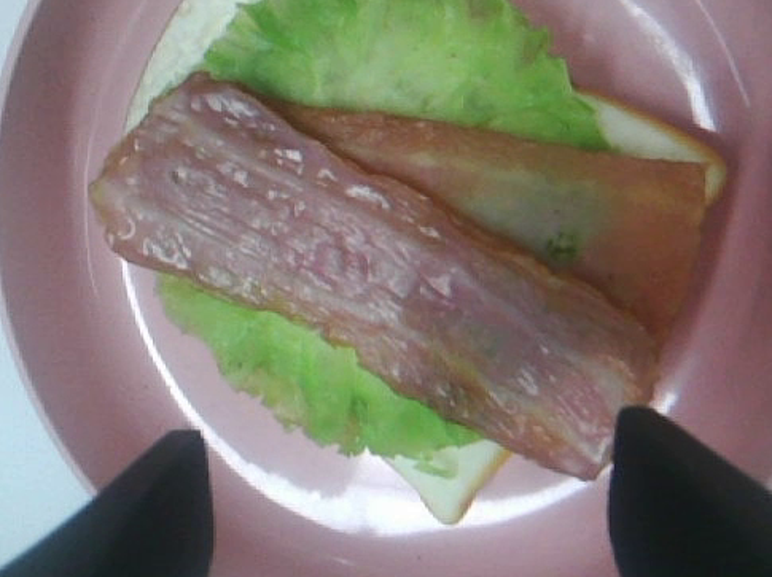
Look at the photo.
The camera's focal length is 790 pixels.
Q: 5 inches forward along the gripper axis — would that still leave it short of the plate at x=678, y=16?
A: no
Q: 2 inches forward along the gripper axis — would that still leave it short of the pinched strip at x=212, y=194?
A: yes
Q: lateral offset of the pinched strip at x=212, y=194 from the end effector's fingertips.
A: left 1.7 inches
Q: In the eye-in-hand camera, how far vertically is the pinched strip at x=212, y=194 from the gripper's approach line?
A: up 0.8 inches
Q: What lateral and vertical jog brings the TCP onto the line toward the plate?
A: right 2.5 inches, up 2.4 inches
